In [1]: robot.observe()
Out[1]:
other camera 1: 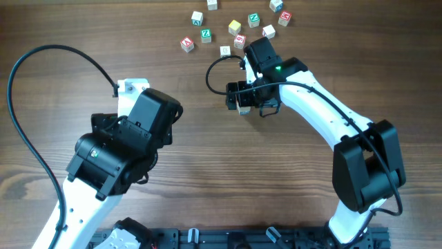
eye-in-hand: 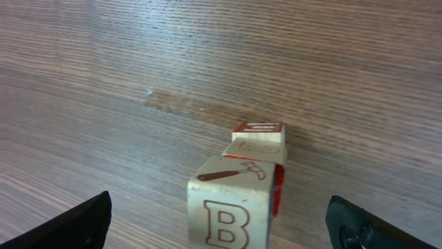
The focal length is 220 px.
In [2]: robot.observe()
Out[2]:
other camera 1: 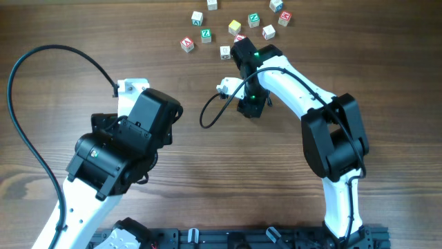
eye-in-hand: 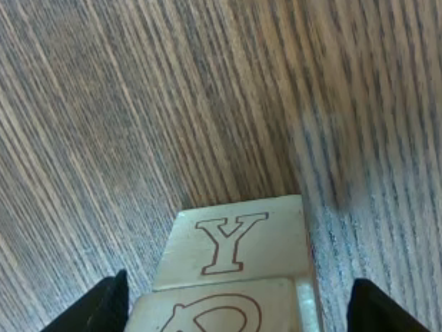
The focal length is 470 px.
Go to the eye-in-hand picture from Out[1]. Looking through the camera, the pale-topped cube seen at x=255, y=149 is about 11.6 cm away.
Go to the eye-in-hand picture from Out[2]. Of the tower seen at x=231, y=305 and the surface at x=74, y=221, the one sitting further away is the surface at x=74, y=221.
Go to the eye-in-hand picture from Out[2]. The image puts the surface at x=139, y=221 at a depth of 11.7 cm.
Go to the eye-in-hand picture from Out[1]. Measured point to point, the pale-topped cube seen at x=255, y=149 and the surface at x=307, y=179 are 6.7 cm apart.
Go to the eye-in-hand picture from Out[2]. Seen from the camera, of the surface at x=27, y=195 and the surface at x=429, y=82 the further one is the surface at x=27, y=195.
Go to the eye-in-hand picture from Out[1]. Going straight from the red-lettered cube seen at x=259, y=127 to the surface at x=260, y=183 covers 6.7 cm.
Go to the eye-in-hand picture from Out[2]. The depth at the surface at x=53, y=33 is 9.7 cm.
